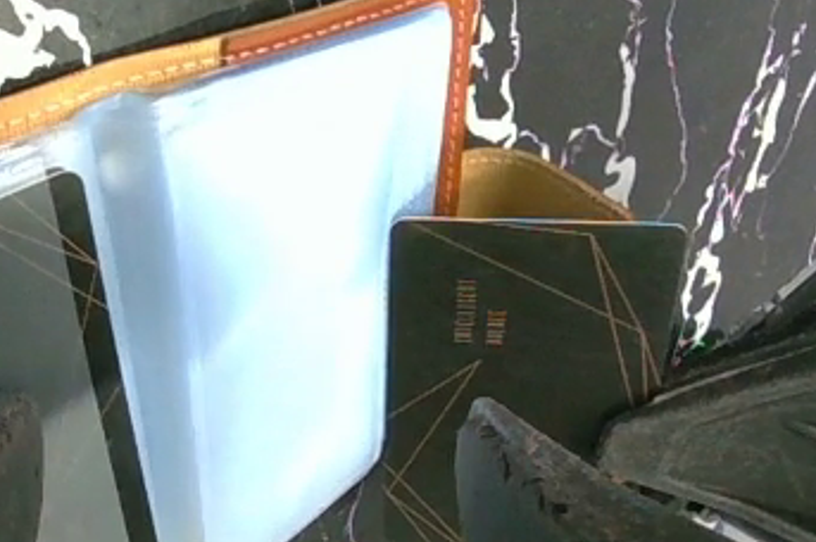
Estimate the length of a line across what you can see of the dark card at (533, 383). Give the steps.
Real size ≈ 5.2 cm
Endpoints: (387, 375), (653, 390)
Size in pixels = √((653 - 387)² + (390 - 375)²) = 266 px
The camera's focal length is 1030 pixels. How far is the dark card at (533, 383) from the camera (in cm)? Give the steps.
Depth = focal length · real size / size in pixels = 1030 · 5.2 / 266 = 20.1 cm
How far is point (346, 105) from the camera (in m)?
0.170
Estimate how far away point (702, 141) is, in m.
0.295
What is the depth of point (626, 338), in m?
0.196
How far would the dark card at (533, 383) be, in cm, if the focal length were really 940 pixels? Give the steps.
Depth = focal length · real size / size in pixels = 940 · 5.2 / 266 = 18.4 cm
